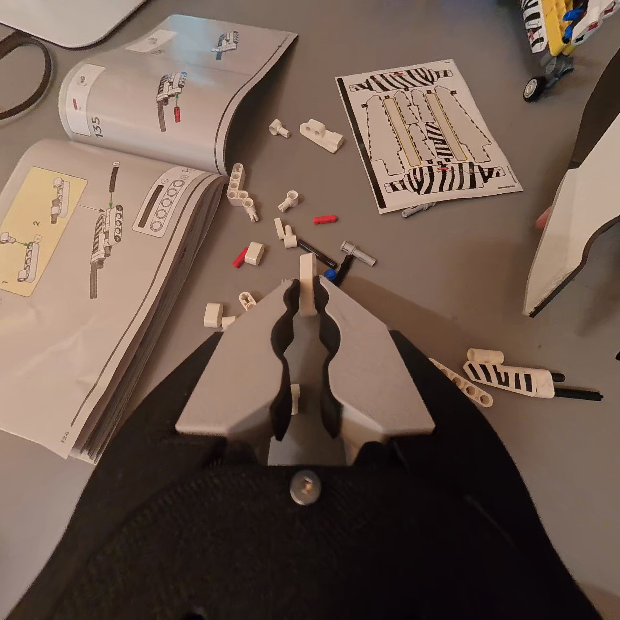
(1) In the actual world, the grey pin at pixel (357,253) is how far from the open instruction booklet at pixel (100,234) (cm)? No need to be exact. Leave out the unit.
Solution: 16
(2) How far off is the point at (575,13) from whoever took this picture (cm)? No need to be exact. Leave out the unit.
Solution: 17
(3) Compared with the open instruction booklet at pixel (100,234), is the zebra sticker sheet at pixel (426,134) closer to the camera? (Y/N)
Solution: N
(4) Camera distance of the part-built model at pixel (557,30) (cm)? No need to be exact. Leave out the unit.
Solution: 18
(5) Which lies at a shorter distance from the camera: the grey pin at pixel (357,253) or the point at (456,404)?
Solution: point at (456,404)
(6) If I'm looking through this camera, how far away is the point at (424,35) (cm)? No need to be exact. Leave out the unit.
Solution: 24
